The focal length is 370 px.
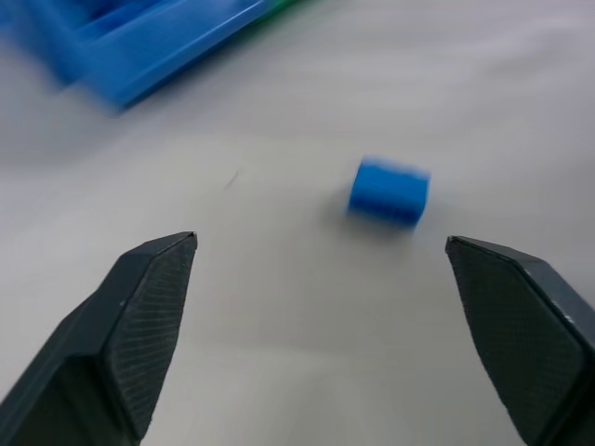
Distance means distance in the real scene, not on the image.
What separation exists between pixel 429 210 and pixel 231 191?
89 mm

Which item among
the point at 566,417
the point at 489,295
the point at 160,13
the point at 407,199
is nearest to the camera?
the point at 566,417

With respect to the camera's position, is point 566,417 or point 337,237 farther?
point 337,237

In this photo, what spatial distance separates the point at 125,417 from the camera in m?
0.06

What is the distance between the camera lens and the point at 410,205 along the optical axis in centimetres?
15.2

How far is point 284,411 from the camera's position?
0.323 ft

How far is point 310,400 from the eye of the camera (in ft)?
0.33

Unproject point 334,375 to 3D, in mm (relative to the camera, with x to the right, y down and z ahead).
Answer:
(11, 44, 107)

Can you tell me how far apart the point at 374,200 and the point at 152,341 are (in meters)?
0.11

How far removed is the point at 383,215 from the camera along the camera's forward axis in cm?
15.9

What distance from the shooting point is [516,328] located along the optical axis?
70mm

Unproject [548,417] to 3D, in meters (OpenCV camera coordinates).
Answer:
(0.044, 0.034, 0.063)

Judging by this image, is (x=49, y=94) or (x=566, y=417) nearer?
(x=566, y=417)

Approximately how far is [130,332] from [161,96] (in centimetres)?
18.4

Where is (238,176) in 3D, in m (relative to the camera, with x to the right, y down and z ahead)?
(-0.028, -0.023, 0.176)

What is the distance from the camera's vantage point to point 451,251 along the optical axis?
0.10m

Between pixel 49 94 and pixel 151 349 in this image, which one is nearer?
pixel 151 349

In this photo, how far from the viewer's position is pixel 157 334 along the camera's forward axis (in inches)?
2.83

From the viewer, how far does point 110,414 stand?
61 millimetres

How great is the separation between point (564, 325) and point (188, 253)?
7.9 centimetres

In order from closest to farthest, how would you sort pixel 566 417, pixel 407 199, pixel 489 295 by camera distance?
pixel 566 417
pixel 489 295
pixel 407 199
